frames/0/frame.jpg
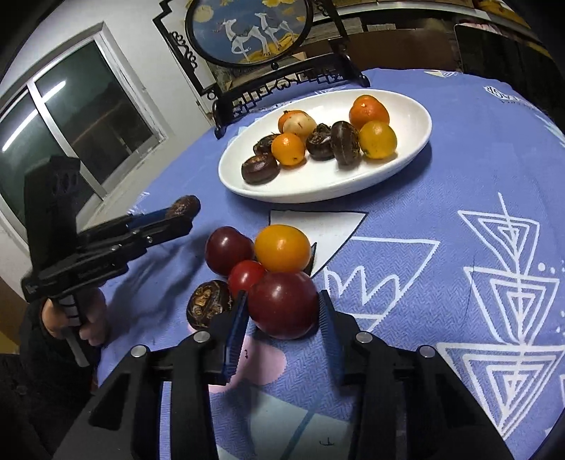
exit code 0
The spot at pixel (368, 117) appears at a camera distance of nineteen centimetres.
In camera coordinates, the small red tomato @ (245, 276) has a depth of fourteen centimetres.
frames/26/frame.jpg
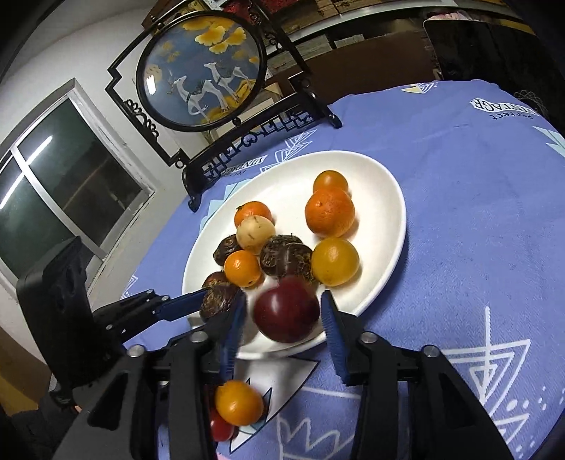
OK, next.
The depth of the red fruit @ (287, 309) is twelve centimetres.
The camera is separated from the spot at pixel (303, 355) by fifteen centimetres.
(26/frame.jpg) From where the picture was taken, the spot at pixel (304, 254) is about seventeen centimetres away.
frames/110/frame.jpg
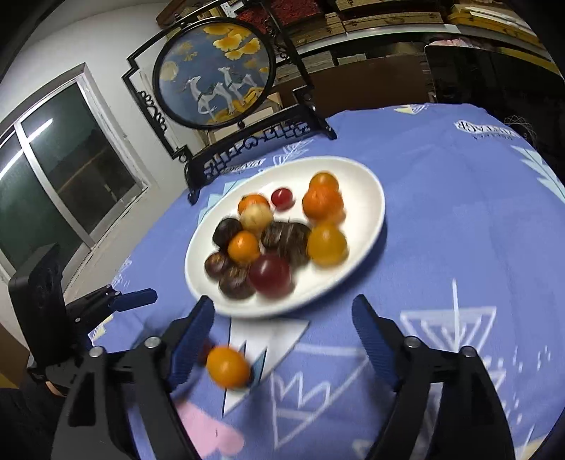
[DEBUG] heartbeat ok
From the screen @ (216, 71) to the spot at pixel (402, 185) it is forty-seven centimetres.
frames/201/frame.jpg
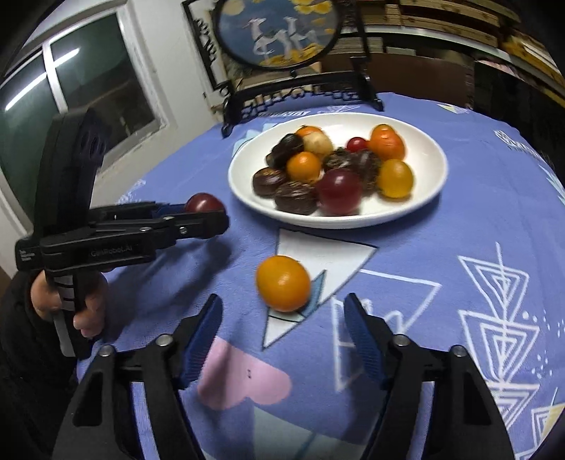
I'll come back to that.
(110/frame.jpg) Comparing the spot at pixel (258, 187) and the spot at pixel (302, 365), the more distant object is the spot at pixel (258, 187).
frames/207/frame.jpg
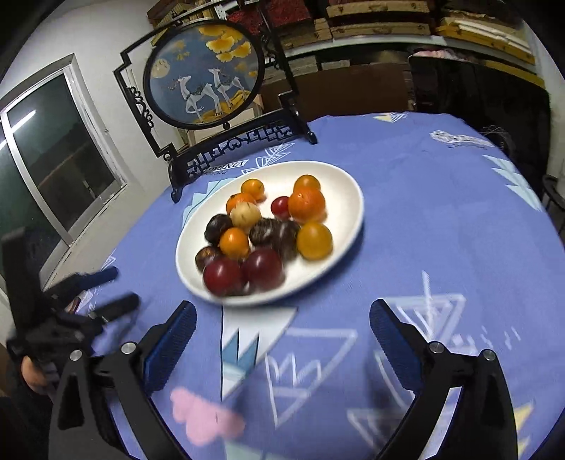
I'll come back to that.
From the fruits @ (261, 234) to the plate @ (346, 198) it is eleven centimetres.
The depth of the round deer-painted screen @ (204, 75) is thirty-nine centimetres.
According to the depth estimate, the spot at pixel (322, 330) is eighteen centimetres from the camera.
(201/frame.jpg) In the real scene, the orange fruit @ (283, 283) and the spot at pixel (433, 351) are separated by nine centimetres, point to point.
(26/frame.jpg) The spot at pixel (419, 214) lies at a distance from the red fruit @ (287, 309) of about fifteen centimetres.
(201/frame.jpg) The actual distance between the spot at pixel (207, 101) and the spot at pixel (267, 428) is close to one hundred sixty-five centimetres.
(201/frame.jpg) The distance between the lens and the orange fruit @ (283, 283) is thirteen centimetres.
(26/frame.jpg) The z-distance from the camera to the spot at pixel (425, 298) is thirteen centimetres.
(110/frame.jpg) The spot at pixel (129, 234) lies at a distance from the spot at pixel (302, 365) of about one hundred thirty-seven centimetres.
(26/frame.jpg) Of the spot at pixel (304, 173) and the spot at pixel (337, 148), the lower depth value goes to the spot at pixel (304, 173).
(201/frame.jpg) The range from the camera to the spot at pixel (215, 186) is thirty centimetres.
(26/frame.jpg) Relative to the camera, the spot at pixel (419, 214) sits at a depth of eighteen centimetres.
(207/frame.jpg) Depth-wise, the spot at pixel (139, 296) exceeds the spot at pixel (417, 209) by five centimetres.
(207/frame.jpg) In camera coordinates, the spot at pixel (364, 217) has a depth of twenty-six centimetres.
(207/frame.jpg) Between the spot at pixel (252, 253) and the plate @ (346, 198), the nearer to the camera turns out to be the spot at pixel (252, 253).
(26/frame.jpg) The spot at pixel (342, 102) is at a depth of forty-eight centimetres.
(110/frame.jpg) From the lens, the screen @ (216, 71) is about thirty-eight centimetres away.
